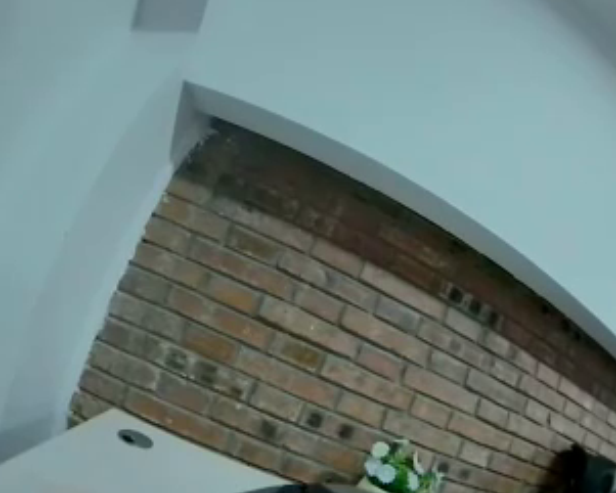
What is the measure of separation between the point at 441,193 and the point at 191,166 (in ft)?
1.75

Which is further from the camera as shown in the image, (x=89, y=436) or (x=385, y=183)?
(x=385, y=183)

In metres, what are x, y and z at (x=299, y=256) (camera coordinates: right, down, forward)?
(-0.017, 0.021, 0.675)

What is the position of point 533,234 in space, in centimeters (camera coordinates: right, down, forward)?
(51.1, -5.2, 64.1)

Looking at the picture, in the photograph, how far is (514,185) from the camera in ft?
2.17

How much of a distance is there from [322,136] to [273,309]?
0.36m

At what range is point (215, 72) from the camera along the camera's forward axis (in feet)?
1.94

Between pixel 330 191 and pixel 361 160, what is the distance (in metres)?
0.13

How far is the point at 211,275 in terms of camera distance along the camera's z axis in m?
0.63

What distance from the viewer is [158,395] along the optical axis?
0.53 metres

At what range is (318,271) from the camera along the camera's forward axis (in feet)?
2.21

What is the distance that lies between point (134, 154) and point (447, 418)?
88.0 centimetres

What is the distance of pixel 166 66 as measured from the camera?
538 millimetres

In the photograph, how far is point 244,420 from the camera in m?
0.55

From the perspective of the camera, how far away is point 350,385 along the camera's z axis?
61.5 cm

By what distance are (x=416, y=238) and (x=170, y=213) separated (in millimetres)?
564

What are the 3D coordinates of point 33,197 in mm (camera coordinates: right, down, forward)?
(-386, -93, 366)

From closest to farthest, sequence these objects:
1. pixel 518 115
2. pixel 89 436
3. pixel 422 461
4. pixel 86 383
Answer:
pixel 89 436 < pixel 86 383 < pixel 422 461 < pixel 518 115

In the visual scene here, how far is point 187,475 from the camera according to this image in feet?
1.28

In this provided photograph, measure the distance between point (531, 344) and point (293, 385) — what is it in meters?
0.68

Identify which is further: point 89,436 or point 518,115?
point 518,115

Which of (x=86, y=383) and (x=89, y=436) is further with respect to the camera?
(x=86, y=383)

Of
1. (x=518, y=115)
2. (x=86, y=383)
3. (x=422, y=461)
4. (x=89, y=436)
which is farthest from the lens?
(x=518, y=115)
